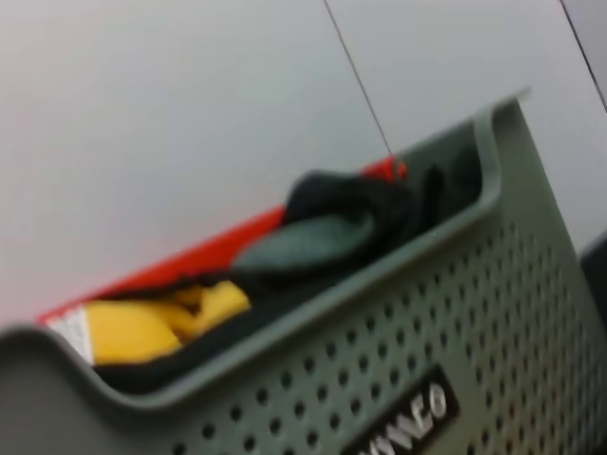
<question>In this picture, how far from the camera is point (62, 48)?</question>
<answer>45.0 cm.</answer>
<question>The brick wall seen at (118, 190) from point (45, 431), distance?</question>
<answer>Not visible.</answer>
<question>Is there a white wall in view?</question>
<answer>Yep.</answer>
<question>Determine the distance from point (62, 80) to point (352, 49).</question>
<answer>24.4 cm.</answer>
